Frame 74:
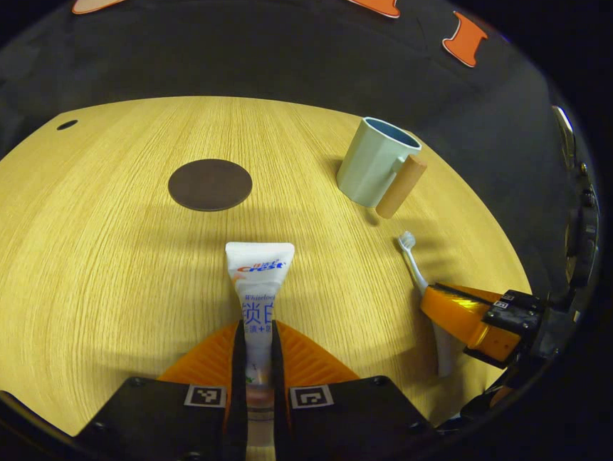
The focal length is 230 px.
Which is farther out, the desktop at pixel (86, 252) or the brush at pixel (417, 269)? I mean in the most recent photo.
brush
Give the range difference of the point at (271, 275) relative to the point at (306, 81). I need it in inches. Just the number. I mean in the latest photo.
-12.6
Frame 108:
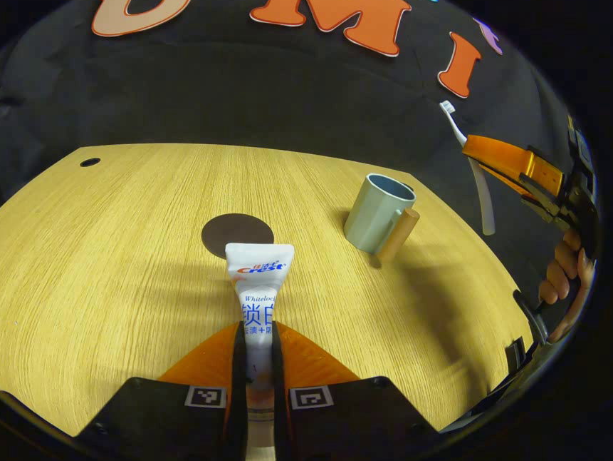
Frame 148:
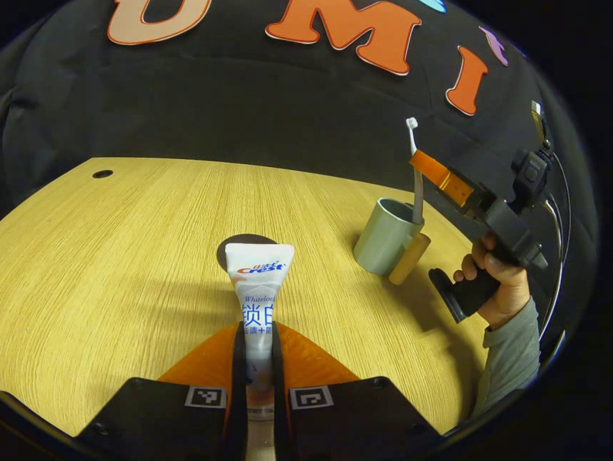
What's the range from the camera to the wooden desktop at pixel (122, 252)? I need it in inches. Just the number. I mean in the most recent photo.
9.1
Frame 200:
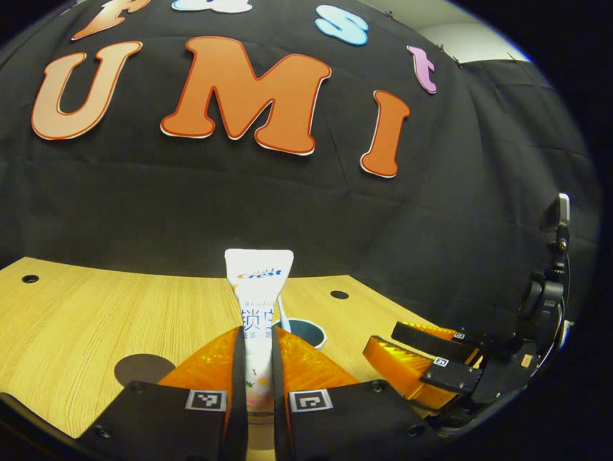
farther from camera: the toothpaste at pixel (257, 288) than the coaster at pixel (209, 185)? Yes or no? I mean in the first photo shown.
No.
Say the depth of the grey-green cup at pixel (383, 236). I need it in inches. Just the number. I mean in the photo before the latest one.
12.8
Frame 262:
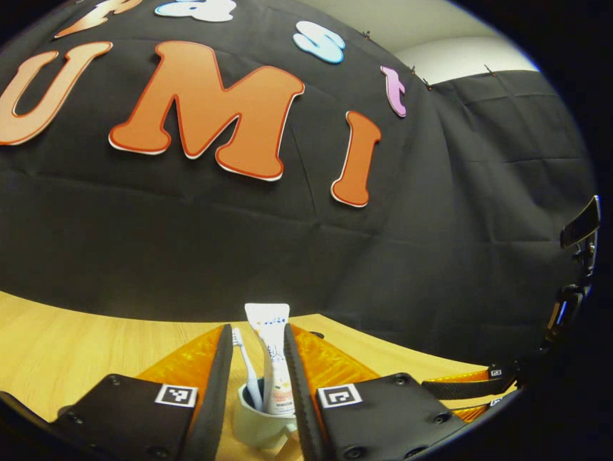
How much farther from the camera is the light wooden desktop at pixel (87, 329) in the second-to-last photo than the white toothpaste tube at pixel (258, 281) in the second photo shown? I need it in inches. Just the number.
3.5
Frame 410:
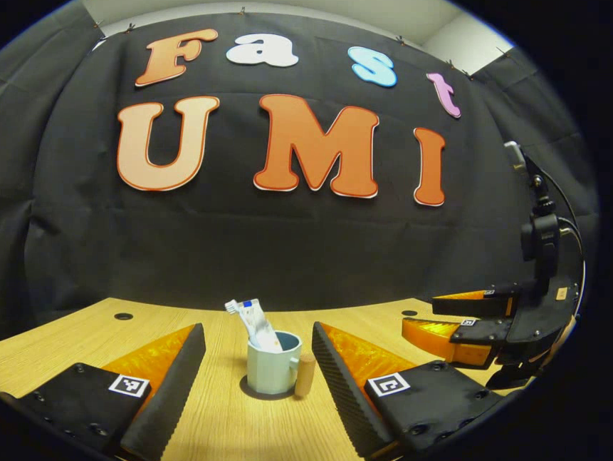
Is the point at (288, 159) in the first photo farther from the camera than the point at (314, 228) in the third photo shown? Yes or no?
No.
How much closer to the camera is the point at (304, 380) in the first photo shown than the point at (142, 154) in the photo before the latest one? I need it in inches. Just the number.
10.0
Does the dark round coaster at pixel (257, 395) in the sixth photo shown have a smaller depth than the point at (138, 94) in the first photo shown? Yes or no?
Yes.
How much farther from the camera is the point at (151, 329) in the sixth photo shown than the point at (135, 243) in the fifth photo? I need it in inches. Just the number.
2.2
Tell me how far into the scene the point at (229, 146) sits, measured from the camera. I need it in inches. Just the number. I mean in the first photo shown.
11.4
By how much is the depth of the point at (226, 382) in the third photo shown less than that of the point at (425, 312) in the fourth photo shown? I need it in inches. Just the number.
30.4
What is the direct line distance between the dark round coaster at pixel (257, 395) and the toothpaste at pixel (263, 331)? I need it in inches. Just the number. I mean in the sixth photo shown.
5.5
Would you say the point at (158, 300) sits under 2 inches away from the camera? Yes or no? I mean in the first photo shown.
No.
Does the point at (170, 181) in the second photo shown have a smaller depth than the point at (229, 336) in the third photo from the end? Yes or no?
No.
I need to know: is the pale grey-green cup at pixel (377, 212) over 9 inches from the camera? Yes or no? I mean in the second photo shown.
Yes.
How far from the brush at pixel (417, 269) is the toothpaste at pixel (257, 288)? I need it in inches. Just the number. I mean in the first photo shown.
6.9
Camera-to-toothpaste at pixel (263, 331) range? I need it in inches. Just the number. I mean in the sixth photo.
11.7
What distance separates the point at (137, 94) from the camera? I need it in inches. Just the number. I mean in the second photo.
15.4
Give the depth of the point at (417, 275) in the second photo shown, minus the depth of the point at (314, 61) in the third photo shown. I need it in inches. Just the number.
-5.9
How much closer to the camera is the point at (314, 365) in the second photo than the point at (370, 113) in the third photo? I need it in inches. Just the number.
20.6
